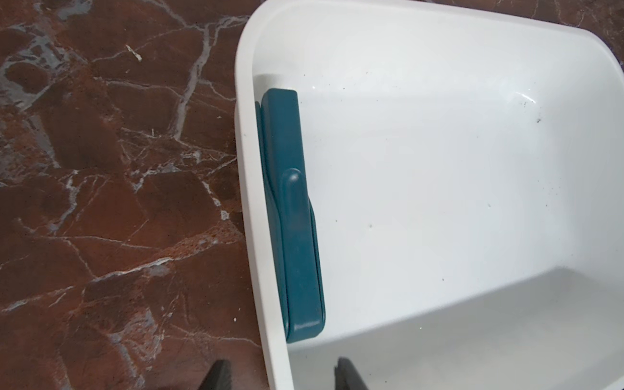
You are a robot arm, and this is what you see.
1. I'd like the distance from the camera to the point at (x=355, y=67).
9.7 in
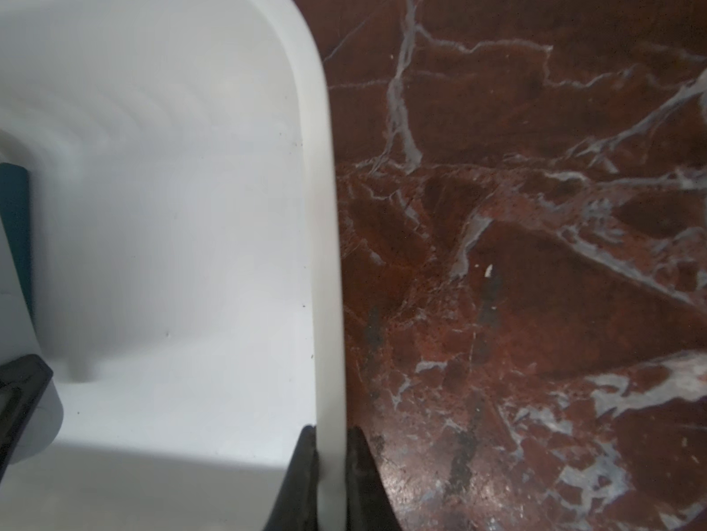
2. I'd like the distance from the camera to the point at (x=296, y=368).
6.0 in
